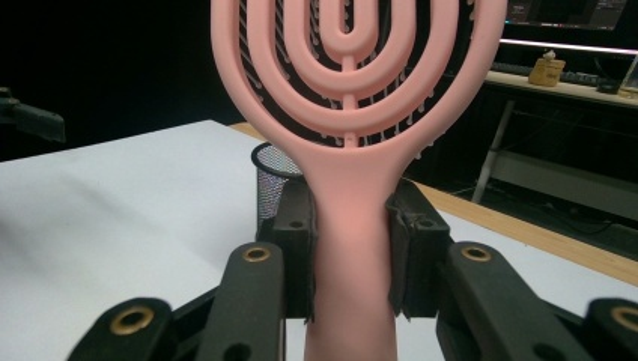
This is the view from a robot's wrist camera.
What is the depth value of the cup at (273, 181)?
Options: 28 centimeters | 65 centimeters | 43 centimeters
28 centimeters
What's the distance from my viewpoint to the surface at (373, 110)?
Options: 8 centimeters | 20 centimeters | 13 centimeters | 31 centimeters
8 centimeters
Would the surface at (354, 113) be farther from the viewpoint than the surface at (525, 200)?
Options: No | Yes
No
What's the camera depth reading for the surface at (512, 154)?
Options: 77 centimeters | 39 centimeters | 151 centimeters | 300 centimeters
151 centimeters
